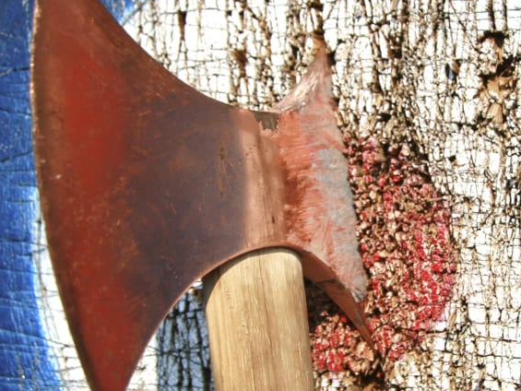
Q: Quick one: depth of the axe head at (171, 180) in centimetres?
A: 32.2 cm
Q: Is it the case that the spot at pixel (208, 176) lies farther from the camera than the spot at pixel (362, 252)?
A: nope
Q: Estimate the camera's range to the spot at pixel (339, 14). Report lengths in centimetres.
A: 39.6 cm
Q: camera to the spot at pixel (314, 136) distance pls
Report lengths in centimetres.
A: 37.1 cm
